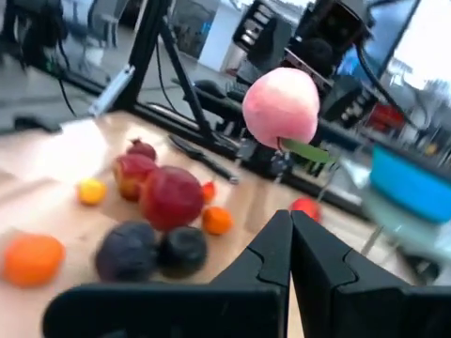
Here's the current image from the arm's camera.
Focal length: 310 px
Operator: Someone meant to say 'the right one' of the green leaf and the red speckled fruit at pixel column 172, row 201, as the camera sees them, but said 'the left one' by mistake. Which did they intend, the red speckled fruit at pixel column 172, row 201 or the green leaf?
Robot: the green leaf
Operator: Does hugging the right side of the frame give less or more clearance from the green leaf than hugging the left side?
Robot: less
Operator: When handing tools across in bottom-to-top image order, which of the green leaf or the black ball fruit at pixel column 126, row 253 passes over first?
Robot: the black ball fruit
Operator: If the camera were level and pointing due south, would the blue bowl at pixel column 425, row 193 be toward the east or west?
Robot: west
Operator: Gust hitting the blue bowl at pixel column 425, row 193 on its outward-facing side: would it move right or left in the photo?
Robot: left
